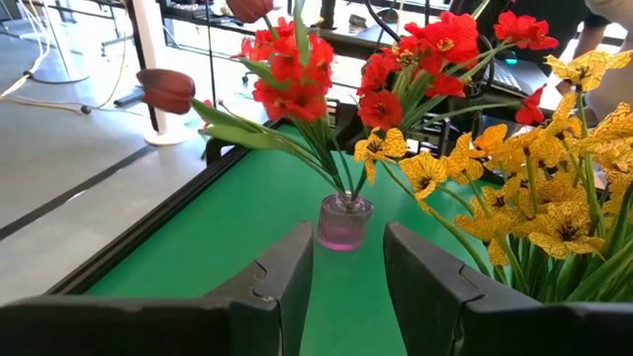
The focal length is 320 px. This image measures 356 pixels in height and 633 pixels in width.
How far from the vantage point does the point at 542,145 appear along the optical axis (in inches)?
6.42

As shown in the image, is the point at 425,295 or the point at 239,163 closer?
the point at 425,295

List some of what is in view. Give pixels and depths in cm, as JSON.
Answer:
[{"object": "small pink vase", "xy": [342, 220], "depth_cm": 40.8}]

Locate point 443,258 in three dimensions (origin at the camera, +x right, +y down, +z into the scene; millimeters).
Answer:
(30, 19, 77)

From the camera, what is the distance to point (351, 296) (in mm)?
387

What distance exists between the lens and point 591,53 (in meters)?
0.151

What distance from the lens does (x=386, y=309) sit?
0.379 meters

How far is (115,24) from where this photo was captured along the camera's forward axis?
348.3cm

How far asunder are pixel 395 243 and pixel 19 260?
5.788 ft

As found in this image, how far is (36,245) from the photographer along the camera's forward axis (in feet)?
4.480

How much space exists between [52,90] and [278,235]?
3.085 meters

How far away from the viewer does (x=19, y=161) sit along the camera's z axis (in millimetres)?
1812

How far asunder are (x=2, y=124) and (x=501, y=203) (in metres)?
2.945

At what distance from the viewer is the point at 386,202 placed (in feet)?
1.791

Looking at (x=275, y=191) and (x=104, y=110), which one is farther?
(x=104, y=110)

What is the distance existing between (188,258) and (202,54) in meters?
3.658

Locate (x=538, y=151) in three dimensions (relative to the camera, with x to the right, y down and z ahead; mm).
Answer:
(115, -15, 167)

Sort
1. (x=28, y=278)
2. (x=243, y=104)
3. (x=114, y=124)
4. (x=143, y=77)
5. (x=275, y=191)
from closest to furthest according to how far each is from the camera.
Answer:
(x=143, y=77) < (x=275, y=191) < (x=28, y=278) < (x=114, y=124) < (x=243, y=104)
